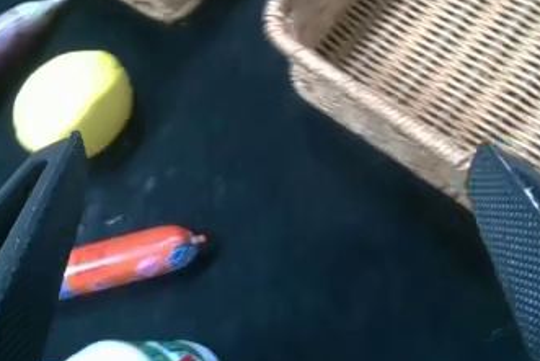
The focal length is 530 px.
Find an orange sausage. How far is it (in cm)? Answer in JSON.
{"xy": [119, 260], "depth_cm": 32.2}
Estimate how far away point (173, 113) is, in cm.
37.2
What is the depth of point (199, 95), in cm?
37.0
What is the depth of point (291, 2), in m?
0.292
